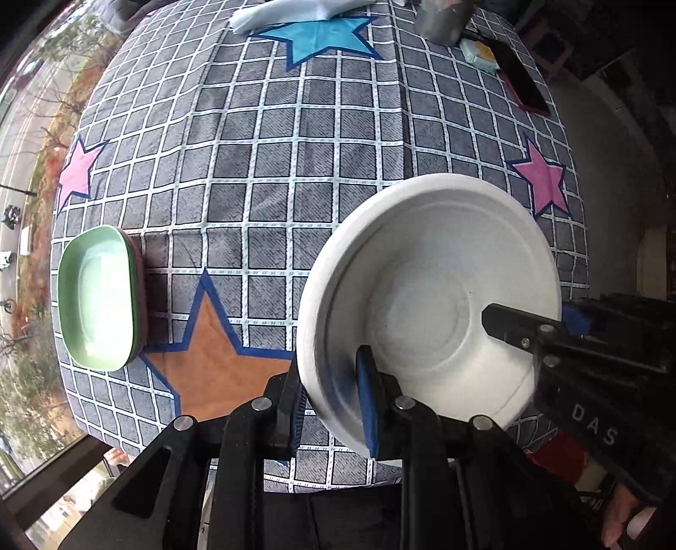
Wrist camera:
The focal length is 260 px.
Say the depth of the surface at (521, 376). 11.1 centimetres
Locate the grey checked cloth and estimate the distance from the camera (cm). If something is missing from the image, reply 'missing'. (270, 169), 21.3 centimetres
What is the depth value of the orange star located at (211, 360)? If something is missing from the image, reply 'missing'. 22.1 centimetres
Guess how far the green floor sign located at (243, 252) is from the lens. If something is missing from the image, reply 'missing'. missing
